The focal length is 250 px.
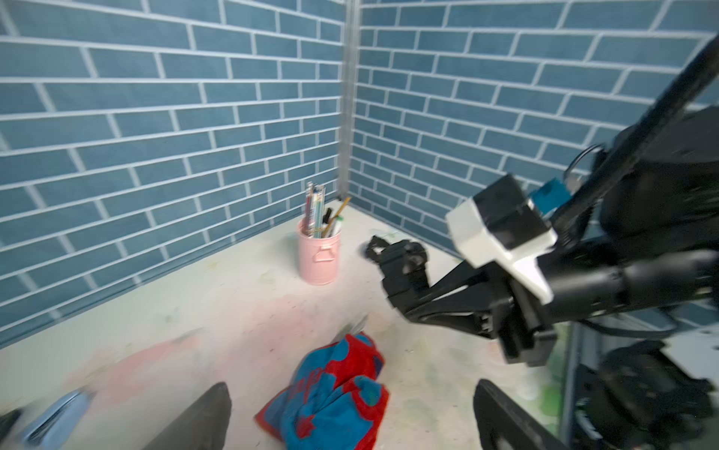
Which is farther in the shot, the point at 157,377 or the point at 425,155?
the point at 425,155

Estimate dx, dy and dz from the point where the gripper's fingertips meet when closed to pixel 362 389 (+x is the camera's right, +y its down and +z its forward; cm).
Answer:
(1.4, 12.6, 22.6)

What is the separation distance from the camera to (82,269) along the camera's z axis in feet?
1.484

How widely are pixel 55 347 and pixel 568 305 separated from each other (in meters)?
0.671

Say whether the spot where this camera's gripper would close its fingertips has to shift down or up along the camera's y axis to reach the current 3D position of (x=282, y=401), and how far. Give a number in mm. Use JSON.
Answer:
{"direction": "down", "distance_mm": 160}

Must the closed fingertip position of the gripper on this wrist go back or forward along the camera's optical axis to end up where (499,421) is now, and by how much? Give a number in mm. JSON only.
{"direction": "back", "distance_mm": 25}

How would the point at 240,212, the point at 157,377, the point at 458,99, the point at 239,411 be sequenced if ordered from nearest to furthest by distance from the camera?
the point at 239,411 < the point at 157,377 < the point at 458,99 < the point at 240,212

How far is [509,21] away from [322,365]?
677 mm

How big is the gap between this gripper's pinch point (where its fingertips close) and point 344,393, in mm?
267

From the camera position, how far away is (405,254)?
0.784 feet

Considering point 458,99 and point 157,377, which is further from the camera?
point 458,99

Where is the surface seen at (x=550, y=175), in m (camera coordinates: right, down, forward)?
(0.423, -0.131, 0.535)

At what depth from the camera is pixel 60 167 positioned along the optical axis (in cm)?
38.4

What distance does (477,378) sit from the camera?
41.1cm

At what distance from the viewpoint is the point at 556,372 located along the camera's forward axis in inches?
17.12

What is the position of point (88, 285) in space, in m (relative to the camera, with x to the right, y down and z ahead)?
(-0.491, 0.075, 0.468)

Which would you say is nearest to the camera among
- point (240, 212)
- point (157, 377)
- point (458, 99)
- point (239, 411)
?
point (239, 411)

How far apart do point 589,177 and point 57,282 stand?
71.1 cm

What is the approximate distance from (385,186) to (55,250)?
0.748m

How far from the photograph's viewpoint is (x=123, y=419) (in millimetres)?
329

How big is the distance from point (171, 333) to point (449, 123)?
0.723 m

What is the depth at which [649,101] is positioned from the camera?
41.4 cm

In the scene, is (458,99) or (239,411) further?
(458,99)

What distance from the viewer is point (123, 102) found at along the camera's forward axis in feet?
1.346

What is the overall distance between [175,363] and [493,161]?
0.735 m

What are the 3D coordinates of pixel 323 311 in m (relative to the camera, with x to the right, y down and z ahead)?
(-0.054, 0.128, 0.491)

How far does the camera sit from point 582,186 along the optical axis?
14.3cm
